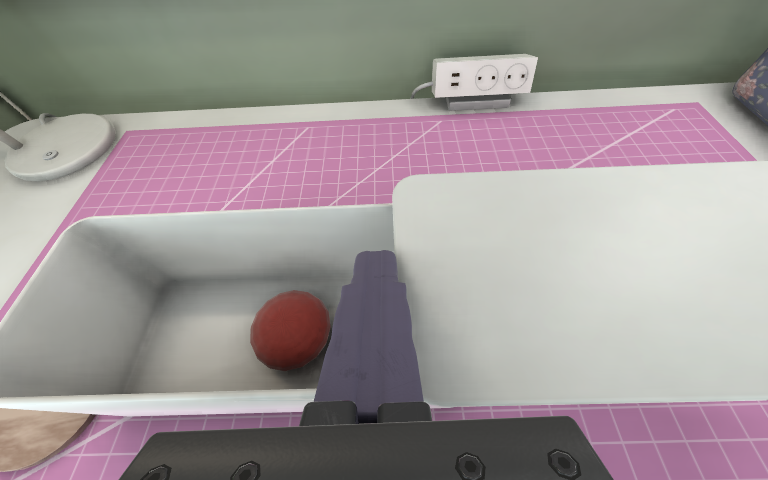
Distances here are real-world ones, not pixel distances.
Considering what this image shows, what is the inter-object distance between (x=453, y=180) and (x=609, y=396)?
0.135m

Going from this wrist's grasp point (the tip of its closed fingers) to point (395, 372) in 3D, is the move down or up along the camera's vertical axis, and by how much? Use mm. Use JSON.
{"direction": "down", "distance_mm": 22}

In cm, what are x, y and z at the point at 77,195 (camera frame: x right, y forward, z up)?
(-44.0, 43.0, 6.4)

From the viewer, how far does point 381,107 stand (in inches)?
20.23

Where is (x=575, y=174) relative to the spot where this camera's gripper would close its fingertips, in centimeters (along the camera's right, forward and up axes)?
(12.8, 2.7, 5.6)

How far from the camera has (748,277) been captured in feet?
0.495

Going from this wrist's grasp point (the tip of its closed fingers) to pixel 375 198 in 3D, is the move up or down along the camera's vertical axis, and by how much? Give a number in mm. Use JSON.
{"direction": "up", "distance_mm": 69}

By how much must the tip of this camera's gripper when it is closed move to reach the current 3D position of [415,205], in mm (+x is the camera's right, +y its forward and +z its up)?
(24, 18, 35)

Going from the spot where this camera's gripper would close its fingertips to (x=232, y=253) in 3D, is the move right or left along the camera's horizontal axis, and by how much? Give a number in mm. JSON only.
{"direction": "left", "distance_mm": 142}

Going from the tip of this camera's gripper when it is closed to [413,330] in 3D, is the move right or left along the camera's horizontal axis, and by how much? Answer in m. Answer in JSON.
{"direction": "right", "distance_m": 0.018}

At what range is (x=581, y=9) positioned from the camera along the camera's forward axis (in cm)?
45.5

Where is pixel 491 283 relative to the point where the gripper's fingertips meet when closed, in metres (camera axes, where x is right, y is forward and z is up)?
(0.060, -0.013, -0.009)

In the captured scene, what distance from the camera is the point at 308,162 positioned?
44.2 cm

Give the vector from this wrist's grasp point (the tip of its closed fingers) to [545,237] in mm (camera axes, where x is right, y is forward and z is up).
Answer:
(95, 1, 15)

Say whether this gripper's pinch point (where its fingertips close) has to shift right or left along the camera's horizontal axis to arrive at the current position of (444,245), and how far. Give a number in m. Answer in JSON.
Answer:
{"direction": "right", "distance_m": 0.038}

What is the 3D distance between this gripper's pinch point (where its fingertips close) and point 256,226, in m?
0.136

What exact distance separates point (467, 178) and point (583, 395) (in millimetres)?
130

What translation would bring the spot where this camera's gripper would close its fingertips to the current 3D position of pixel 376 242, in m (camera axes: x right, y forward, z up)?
(-0.003, 0.110, 0.011)

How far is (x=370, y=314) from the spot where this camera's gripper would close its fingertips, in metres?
0.061

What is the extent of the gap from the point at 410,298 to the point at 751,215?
20.3 centimetres
